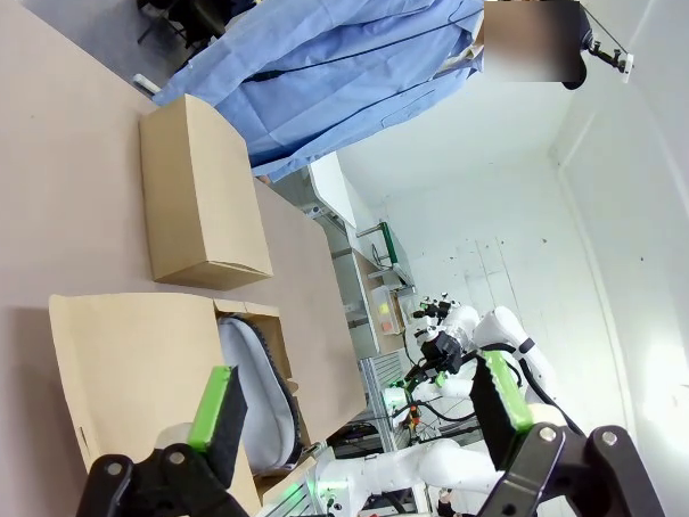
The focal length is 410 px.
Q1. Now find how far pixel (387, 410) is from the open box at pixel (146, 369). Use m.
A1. 1.924 metres

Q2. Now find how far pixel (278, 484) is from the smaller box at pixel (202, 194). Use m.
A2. 0.365 metres

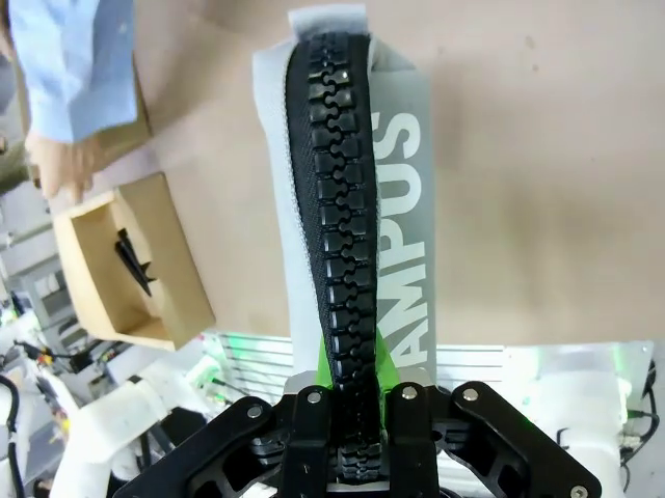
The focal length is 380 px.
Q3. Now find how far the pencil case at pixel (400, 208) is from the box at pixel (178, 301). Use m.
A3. 0.441 metres

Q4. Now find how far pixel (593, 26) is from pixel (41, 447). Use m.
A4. 4.196 metres

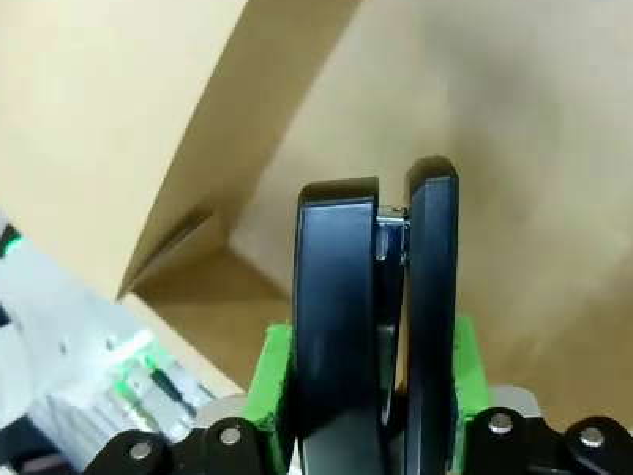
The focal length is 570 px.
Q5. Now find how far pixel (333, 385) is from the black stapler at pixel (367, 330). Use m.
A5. 0.015 metres

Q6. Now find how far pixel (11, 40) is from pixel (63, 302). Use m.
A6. 0.240 metres

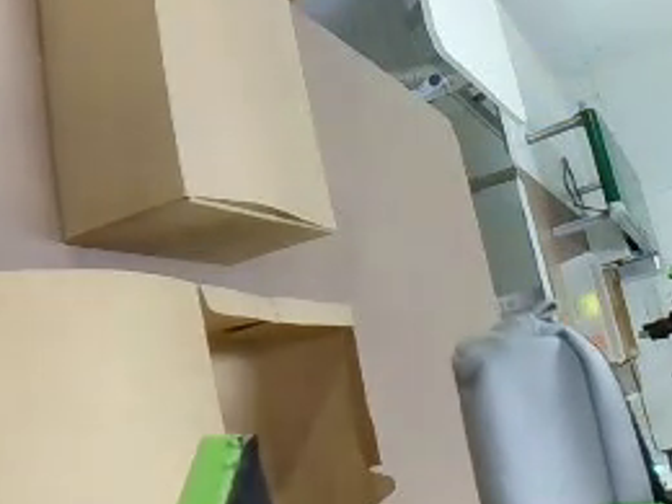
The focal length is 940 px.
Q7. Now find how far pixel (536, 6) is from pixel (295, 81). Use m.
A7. 2.823 metres

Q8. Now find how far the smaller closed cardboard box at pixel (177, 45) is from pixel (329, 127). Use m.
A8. 0.408 metres

